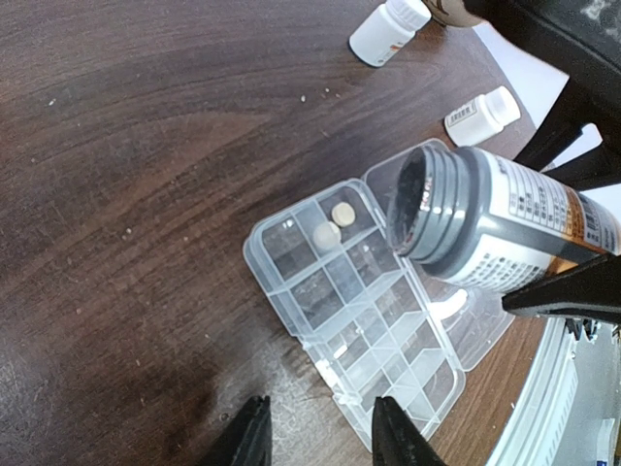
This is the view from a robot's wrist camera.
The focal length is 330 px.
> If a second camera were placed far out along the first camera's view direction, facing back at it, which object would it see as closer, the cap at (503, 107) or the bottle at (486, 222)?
the cap
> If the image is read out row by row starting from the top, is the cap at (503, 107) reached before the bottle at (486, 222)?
yes
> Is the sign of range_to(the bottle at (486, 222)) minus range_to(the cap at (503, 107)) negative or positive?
negative
